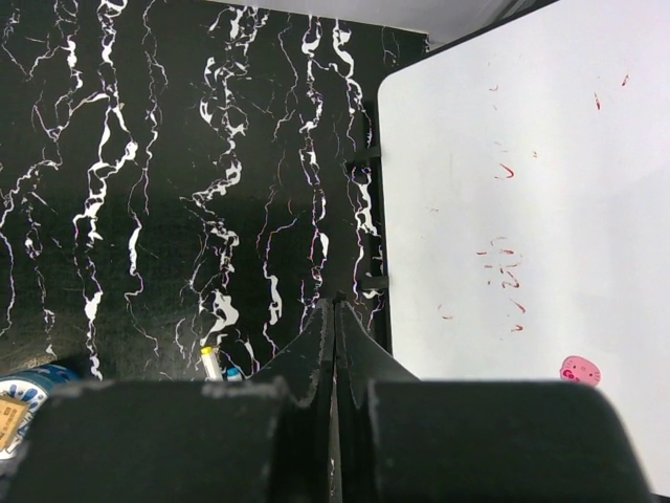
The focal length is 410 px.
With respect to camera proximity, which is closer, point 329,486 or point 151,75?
point 329,486

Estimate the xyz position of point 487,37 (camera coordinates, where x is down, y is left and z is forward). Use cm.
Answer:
(-21.5, -14.6, 40.0)

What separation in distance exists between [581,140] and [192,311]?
39.6cm

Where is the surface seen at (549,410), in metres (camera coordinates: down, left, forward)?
(0.012, -0.017, 0.032)

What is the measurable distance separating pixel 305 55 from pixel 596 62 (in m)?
0.308

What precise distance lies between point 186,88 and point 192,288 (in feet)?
0.723

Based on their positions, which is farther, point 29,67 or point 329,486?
point 29,67

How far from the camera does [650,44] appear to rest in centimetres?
31.7

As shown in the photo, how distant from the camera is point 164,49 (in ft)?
1.471

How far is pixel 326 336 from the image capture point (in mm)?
108

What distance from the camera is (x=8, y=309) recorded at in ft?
1.245

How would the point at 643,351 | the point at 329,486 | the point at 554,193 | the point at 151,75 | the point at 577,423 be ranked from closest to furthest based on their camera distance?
the point at 577,423, the point at 329,486, the point at 643,351, the point at 554,193, the point at 151,75

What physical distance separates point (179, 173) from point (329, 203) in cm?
16.6

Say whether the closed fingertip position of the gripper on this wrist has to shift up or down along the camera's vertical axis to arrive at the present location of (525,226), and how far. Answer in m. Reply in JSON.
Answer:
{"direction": "up", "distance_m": 0.046}

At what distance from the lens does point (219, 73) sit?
46.1cm

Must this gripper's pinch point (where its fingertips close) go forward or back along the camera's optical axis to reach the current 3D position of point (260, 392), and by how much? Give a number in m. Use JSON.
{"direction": "back", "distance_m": 0.114}

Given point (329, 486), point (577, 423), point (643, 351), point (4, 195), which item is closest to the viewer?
point (577, 423)

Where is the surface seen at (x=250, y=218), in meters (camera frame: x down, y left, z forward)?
(-0.041, 0.097, 0.449)

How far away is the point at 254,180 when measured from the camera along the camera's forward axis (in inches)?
17.93

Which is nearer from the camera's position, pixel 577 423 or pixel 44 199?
pixel 577 423

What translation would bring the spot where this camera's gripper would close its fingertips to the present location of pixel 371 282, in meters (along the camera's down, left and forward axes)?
(0.010, -0.037, 0.302)

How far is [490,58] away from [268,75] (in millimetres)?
244

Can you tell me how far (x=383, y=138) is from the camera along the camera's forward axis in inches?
18.53

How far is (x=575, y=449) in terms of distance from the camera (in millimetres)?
31

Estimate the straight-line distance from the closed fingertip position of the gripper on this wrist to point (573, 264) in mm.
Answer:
277

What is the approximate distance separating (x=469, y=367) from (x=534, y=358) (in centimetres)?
6.0

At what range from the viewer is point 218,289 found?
43.1cm
